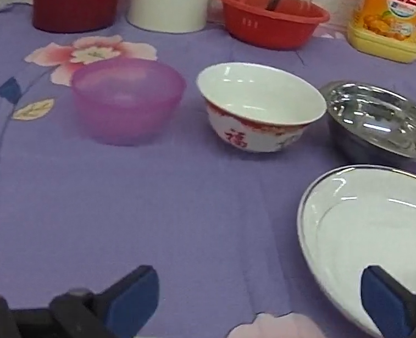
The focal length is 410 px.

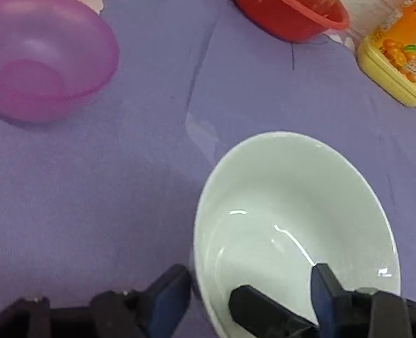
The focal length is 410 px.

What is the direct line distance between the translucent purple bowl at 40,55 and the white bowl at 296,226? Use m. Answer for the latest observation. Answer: 0.208 metres
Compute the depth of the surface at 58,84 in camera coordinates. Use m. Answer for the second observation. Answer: 0.265 metres
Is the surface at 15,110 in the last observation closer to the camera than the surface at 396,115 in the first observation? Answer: yes
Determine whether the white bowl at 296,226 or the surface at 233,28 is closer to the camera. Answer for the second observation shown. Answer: the white bowl at 296,226
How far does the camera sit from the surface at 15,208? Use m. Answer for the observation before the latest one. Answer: 0.265 metres
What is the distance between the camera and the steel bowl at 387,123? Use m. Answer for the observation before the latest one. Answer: 0.400 metres
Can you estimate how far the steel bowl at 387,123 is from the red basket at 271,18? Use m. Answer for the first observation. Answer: 0.247 metres
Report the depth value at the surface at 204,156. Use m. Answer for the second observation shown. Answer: 0.306 metres
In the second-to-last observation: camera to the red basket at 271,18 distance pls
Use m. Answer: 0.551 metres
